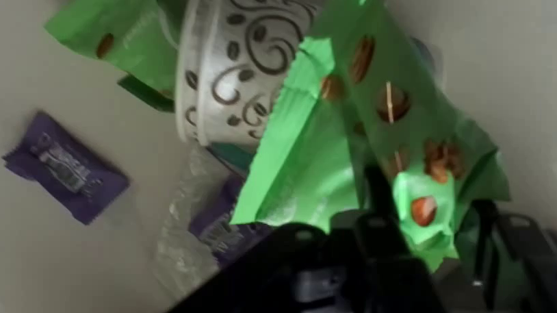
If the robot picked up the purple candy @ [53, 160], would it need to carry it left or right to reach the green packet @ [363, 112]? right
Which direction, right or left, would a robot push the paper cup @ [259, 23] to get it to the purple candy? left
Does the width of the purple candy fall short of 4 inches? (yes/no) Yes
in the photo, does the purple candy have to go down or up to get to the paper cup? up
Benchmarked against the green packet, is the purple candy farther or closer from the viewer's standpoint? farther
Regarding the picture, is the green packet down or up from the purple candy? up
